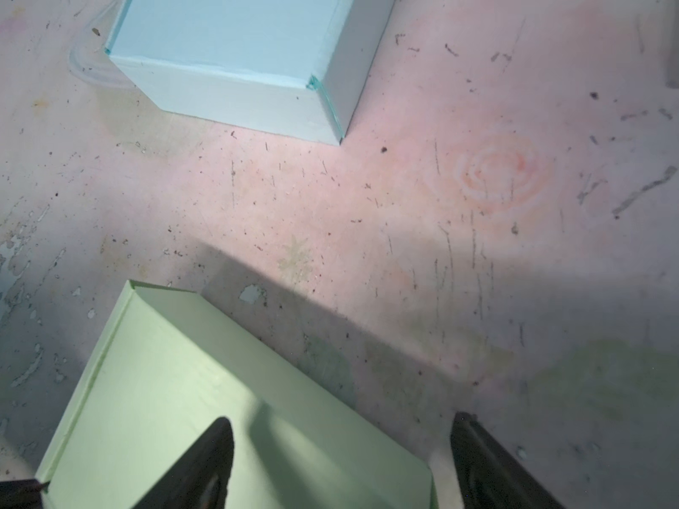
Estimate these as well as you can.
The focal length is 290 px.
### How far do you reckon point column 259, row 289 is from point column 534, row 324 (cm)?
13.6 cm

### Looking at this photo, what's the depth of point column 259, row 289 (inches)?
6.5 in

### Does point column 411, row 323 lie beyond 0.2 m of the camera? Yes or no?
no

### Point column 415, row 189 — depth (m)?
0.149 m

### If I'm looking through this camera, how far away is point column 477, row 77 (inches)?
5.9 in

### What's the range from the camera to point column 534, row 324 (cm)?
12.3 cm

